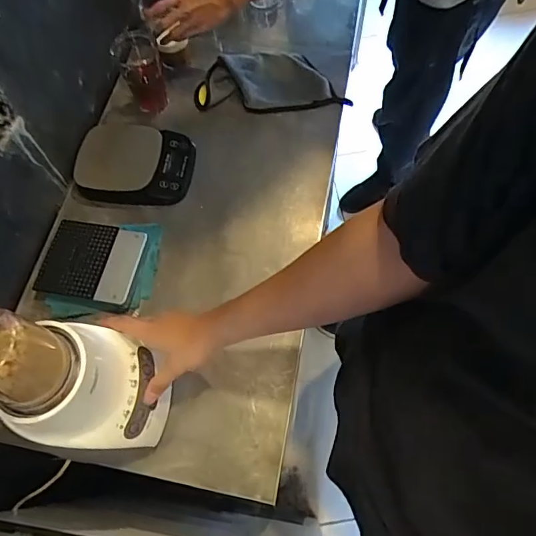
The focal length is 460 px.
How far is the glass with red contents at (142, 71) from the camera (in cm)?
84.9
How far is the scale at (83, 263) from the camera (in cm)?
73.5
